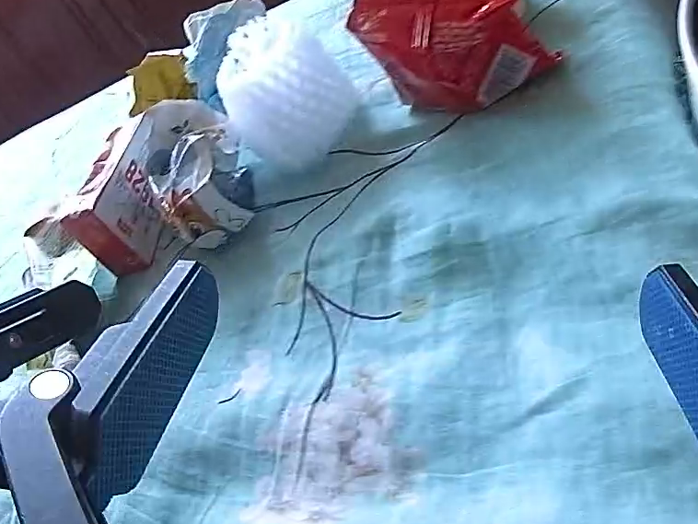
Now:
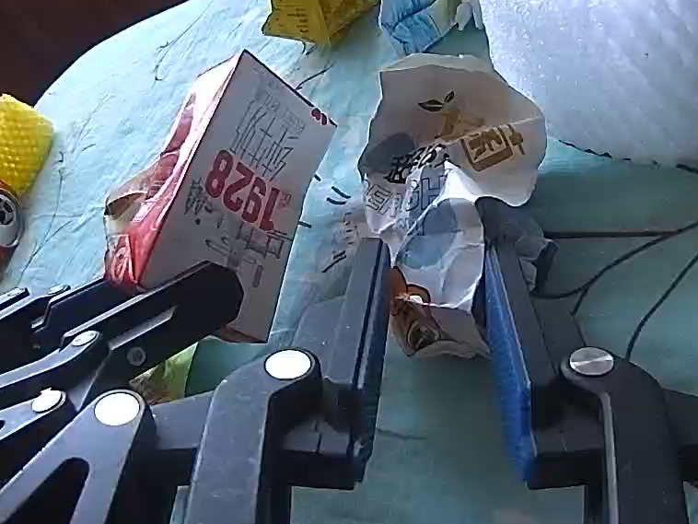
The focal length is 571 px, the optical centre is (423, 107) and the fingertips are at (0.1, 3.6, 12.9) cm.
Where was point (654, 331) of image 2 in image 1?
[326, 236]
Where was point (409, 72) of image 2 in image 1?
[162, 109]
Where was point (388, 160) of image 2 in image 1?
[158, 164]
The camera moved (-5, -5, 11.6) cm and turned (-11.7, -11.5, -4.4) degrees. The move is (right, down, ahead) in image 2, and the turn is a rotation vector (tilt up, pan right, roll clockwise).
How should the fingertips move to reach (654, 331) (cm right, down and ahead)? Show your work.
Same point in image 1: (326, 236)
Lens distortion: too large to triangulate
Estimated depth ~ 12.1 cm
Right of the camera ~ 5.5 cm
Down from the camera ~ 5.4 cm
From the fingertips = (right, down, depth) - fingertips = (5.5, 5.4, 12.1) - (0.1, 3.6, 12.9) = (5.4, 1.8, -0.8) cm
If I closed now, would that point be between the fingertips? no
